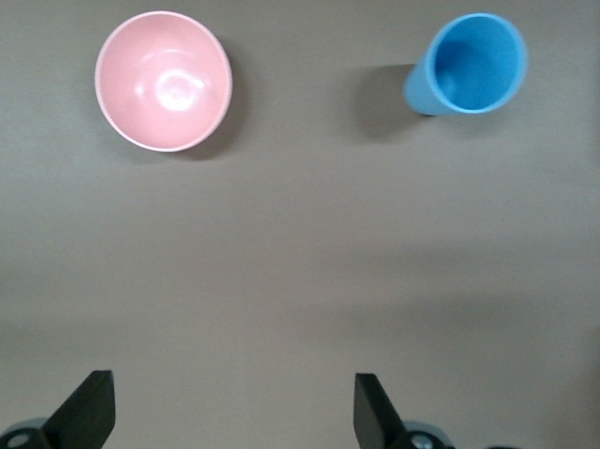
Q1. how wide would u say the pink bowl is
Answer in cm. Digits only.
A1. 13.6

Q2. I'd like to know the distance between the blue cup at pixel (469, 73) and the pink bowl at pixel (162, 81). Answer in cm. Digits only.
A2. 32.4

